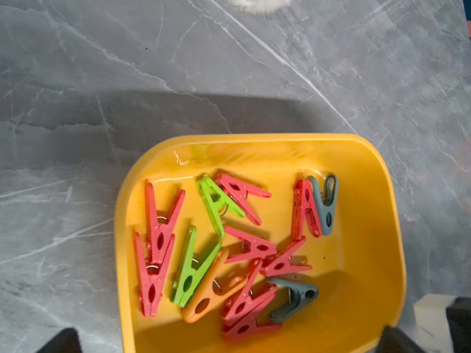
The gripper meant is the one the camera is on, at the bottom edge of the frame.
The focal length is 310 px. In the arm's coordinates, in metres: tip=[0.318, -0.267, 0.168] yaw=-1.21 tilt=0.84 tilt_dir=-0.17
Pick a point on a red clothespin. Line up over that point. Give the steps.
Red clothespin: pixel (157, 246)
Going straight down, the gripper lands at: (137, 288)
Gap right in the image ~ 0.011 m
Gap up in the image ~ 0.027 m
Image right, in the arm's axes = (cos(yaw), sin(yaw)) = (cos(-1.21), sin(-1.21)) = (0.353, -0.936)
Image up, in the arm's axes = (-sin(yaw), cos(yaw)) = (0.936, 0.353)
Move = gap right * image right + gap up * image up = 0.011 * (0.353, -0.936) + 0.027 * (0.936, 0.353) = (0.029, -0.001) m
Goal = tip + move = (0.318, -0.267) + (0.029, -0.001) = (0.347, -0.268) m
Length of the move = sqrt(0.029**2 + (-0.001)**2) = 0.029 m
Lined up before moving (within 0.02 m)? 0.029 >= 0.02, so no
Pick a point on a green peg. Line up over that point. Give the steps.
Green peg: pixel (191, 275)
Going straight down, the gripper lands at: (137, 288)
Gap right in the image ~ 0.040 m
Gap up in the image ~ 0.006 m
Image right, in the arm's axes = (cos(yaw), sin(yaw)) = (cos(-1.21), sin(-1.21)) = (0.353, -0.936)
Image up, in the arm's axes = (-sin(yaw), cos(yaw)) = (0.936, 0.353)
Move = gap right * image right + gap up * image up = 0.040 * (0.353, -0.936) + 0.006 * (0.936, 0.353) = (0.020, -0.035) m
Goal = tip + move = (0.318, -0.267) + (0.020, -0.035) = (0.338, -0.302) m
Length of the move = sqrt(0.020**2 + (-0.035)**2) = 0.040 m
Lined up before moving (within 0.02 m)? 0.040 >= 0.02, so no
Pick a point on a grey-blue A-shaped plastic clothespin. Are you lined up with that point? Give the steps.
Grey-blue A-shaped plastic clothespin: pixel (303, 290)
Going straight down, the gripper lands at: (137, 288)
Gap right in the image ~ 0.146 m
Gap up in the image ~ -0.010 m
Image right, in the arm's axes = (cos(yaw), sin(yaw)) = (cos(-1.21), sin(-1.21)) = (0.353, -0.936)
Image up, in the arm's axes = (-sin(yaw), cos(yaw)) = (0.936, 0.353)
Move = gap right * image right + gap up * image up = 0.146 * (0.353, -0.936) + (-0.010) * (0.936, 0.353) = (0.042, -0.140) m
Goal = tip + move = (0.318, -0.267) + (0.042, -0.140) = (0.360, -0.407) m
Length of the move = sqrt(0.042**2 + (-0.140)**2) = 0.146 m
Lined up (within 0.02 m)? 0.146 >= 0.02, so no
